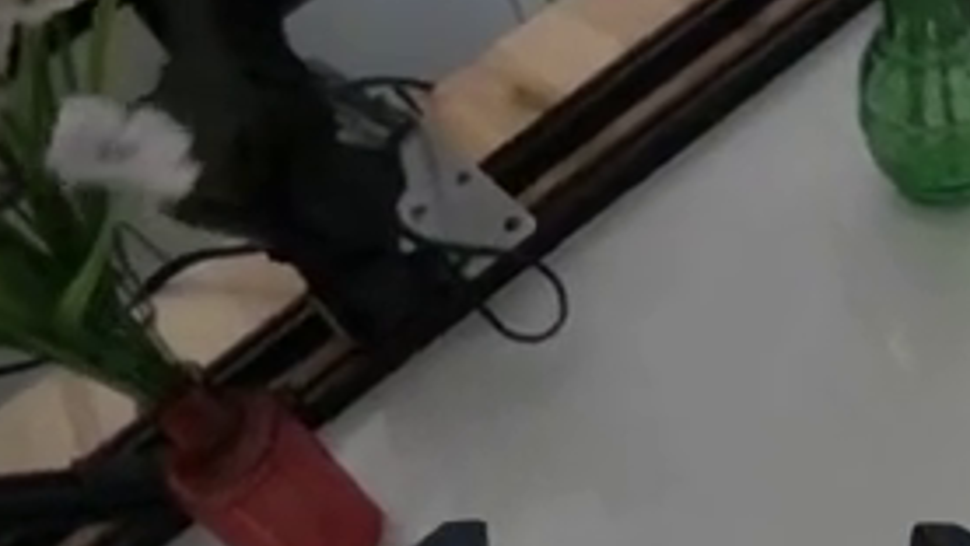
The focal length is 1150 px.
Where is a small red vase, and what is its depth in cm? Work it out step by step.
Pixel: (274, 495)
Edge pixels: (215, 535), (316, 434)
Size in pixels = sqrt((316 - 215)^2 + (535 - 434)^2) = 143 px
Actual size: about 5.7 cm
Depth = focal length * actual size / size in pixels = 1150 * 5.7 / 143 = 45.8 cm
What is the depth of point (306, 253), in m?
0.532
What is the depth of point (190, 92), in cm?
45.6
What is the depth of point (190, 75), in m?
0.453
